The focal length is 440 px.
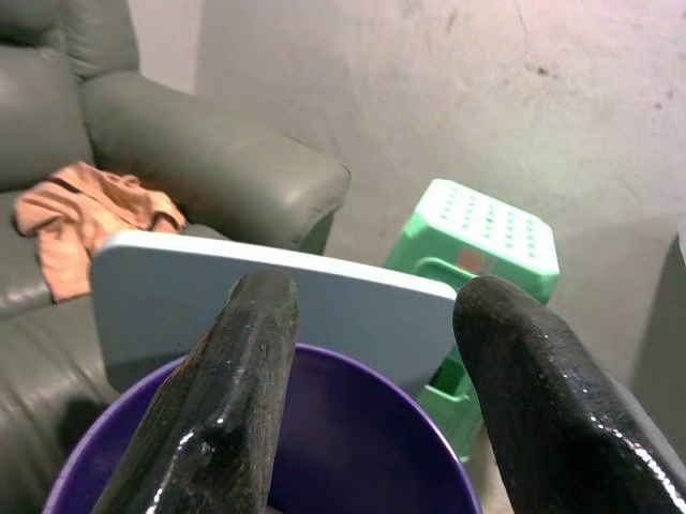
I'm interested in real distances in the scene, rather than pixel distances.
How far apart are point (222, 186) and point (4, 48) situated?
18.79 inches

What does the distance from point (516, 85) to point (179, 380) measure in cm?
99.6

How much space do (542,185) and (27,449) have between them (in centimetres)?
96.1

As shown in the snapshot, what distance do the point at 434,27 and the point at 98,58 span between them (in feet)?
2.370

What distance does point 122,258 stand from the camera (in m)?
0.379

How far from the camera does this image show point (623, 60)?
0.812m

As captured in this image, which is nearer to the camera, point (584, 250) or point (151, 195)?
point (151, 195)

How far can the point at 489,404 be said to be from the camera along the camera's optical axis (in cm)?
8.5

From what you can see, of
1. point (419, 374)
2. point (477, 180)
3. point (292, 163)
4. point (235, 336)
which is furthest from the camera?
point (477, 180)

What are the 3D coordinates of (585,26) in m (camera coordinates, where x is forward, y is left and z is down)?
(0.823, -0.457, -0.438)

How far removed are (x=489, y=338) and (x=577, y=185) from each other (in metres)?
0.947

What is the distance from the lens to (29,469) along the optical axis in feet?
1.420

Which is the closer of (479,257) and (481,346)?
(481,346)

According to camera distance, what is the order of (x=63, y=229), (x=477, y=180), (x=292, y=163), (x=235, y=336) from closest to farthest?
(x=235, y=336), (x=63, y=229), (x=292, y=163), (x=477, y=180)

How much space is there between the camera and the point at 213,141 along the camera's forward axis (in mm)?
836

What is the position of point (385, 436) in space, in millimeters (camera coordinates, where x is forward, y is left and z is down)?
(391, -35, 164)

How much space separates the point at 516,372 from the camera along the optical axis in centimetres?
7.2

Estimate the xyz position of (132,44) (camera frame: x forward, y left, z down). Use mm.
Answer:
(963, 479, -472)

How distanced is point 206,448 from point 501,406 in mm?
52

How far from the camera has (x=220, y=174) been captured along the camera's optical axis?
0.807 m

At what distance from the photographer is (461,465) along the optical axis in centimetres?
33.8

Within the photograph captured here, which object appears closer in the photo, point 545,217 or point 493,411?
point 493,411

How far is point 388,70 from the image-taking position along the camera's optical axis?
3.405 ft
